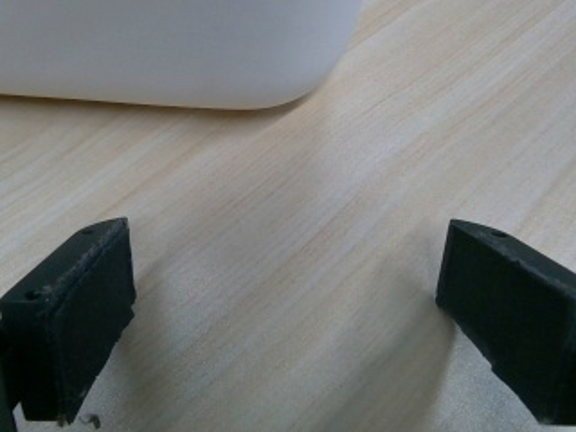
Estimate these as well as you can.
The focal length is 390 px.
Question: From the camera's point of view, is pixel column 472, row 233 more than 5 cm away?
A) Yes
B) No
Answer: A

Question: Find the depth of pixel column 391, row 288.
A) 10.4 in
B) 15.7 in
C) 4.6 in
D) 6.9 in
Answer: C

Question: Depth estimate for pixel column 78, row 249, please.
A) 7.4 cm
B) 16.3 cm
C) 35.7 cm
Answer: A

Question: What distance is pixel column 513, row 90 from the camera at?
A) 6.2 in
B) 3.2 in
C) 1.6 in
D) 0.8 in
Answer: A

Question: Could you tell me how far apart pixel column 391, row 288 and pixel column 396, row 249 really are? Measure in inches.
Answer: 0.5 in

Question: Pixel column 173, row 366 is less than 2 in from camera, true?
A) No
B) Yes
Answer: A

